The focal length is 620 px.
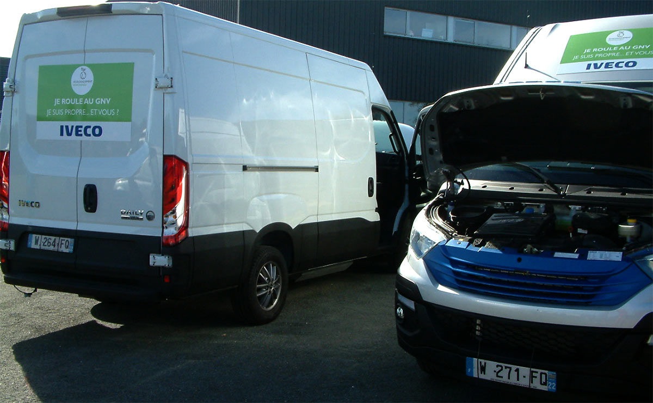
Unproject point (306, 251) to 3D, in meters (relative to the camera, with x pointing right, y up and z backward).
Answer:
(-0.20, -0.49, -6.15)

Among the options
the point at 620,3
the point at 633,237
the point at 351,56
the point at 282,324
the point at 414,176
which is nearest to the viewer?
the point at 633,237

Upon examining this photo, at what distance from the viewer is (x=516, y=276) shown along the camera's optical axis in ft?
11.8

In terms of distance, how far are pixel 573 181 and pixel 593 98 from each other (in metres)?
0.69

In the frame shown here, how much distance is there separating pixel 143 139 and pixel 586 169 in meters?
3.32

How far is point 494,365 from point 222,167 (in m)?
2.64

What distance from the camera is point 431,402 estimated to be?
13.0ft

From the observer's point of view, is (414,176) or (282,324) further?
(414,176)

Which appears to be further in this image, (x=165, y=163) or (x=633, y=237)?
(x=165, y=163)

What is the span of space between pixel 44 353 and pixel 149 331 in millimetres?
893

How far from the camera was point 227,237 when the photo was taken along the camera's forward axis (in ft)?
16.7

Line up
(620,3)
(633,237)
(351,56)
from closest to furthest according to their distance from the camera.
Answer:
1. (633,237)
2. (351,56)
3. (620,3)

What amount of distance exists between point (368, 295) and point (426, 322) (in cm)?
310

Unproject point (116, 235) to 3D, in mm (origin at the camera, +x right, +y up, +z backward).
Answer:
(-1629, -264, -4828)

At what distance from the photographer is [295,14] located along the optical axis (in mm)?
17875

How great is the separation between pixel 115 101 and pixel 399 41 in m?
15.9

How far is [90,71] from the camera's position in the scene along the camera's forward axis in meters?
4.99

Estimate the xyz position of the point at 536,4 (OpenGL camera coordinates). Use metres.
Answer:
(7.26, 6.81, -21.45)

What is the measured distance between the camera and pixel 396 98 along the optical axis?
2020 centimetres

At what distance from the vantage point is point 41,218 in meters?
5.17

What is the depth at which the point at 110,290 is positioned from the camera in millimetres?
4840

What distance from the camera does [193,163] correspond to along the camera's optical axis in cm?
475

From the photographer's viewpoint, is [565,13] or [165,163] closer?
[165,163]
